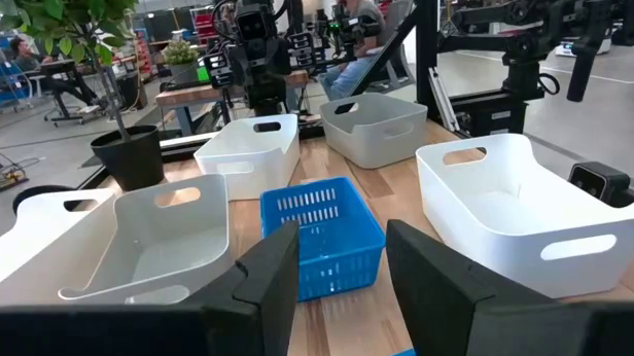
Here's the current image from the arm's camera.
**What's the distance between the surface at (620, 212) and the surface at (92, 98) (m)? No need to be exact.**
6.03 m

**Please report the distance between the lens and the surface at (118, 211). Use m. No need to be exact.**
0.40 m

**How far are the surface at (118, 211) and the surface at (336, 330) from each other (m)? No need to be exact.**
0.29 m

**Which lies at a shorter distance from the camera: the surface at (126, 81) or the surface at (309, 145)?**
The surface at (309, 145)

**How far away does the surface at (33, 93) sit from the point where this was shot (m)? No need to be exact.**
4.66 m

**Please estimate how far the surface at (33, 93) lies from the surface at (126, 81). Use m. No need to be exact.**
1.52 m

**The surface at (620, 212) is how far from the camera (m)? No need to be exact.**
0.29 m

